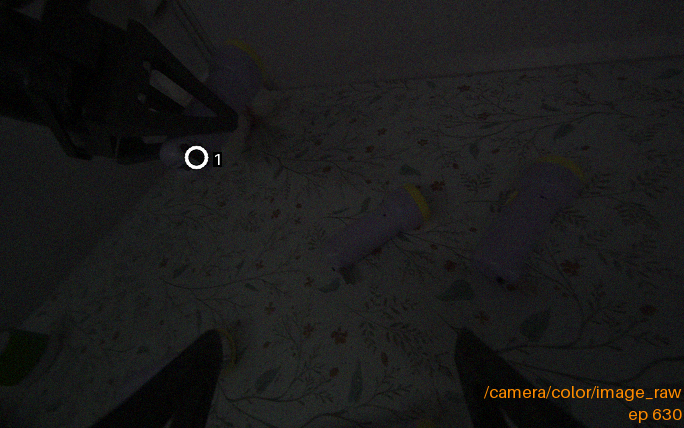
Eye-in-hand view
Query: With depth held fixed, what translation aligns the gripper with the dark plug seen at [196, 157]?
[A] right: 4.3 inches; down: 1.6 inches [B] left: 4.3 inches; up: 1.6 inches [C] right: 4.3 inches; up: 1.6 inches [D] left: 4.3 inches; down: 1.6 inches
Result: B
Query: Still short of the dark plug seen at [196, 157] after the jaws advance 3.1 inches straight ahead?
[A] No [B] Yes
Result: B
